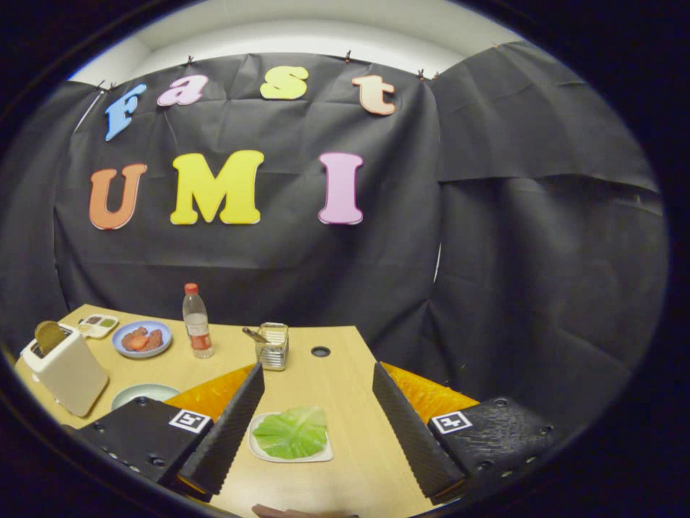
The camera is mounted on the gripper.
Relative to the camera, the leafy greens located at (292, 432) sits at a depth of 0.283 m.
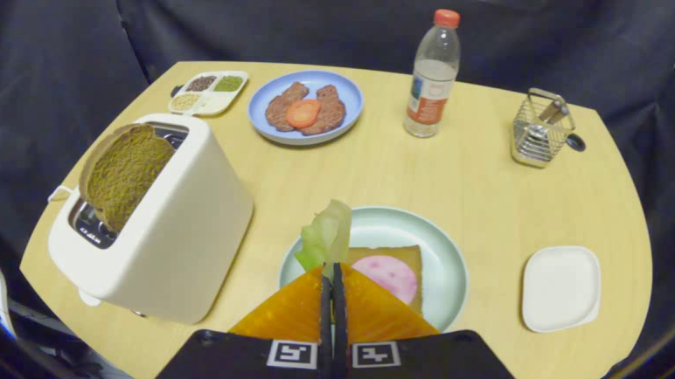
Relative to the camera, the pale wooden table located at (385, 174) sits at a depth of 0.413 m.
